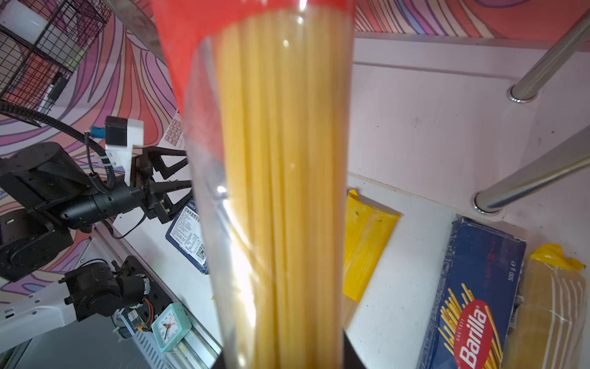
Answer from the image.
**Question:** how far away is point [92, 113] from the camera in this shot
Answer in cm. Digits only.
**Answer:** 56.7

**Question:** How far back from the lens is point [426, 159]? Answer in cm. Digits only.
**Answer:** 30.6

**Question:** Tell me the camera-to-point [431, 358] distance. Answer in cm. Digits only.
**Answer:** 26.5

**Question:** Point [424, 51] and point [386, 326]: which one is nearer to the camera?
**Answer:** point [386, 326]

